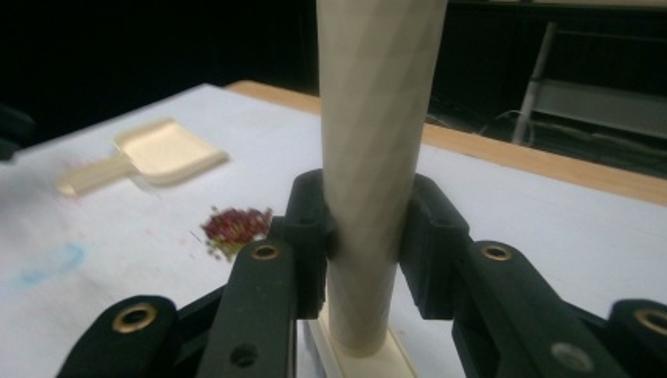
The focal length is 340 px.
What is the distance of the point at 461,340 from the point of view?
0.241ft

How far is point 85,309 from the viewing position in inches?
10.91

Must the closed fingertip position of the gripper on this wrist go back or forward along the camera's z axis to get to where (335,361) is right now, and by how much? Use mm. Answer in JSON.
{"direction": "forward", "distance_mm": 28}

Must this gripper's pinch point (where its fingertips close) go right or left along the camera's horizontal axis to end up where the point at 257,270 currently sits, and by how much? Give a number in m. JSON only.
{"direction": "left", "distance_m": 0.023}

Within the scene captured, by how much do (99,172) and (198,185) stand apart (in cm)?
14.6

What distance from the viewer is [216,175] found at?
0.429 m

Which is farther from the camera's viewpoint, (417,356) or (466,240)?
(417,356)

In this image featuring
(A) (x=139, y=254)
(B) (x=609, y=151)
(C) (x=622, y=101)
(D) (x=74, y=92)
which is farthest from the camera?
(B) (x=609, y=151)

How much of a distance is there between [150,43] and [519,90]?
1.535 meters

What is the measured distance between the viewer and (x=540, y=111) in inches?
59.28

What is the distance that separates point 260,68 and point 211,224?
1.513 m

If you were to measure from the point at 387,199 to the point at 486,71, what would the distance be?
5.915ft

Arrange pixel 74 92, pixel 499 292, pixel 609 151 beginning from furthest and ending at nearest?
pixel 609 151 → pixel 74 92 → pixel 499 292

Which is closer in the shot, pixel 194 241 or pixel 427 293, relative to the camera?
pixel 427 293

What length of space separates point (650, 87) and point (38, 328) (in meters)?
1.829

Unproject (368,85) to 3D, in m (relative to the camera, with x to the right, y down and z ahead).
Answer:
(0.007, -0.020, 0.066)

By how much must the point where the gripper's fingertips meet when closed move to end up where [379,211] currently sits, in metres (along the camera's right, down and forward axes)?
(0.003, -0.001, -0.029)

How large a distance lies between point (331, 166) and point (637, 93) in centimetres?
174.8

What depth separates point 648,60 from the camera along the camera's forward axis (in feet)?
4.112

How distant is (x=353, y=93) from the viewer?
6.8 cm

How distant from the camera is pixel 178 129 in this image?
0.543 m

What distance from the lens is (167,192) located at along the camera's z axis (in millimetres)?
404

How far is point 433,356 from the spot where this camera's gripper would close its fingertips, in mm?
174

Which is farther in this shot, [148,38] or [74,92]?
[148,38]

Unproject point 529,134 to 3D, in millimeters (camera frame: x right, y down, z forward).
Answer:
(886, -244, 1534)

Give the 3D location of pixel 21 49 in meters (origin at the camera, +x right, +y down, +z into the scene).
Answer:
(-0.833, -0.372, 0.910)

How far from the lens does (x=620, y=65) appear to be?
1.299m
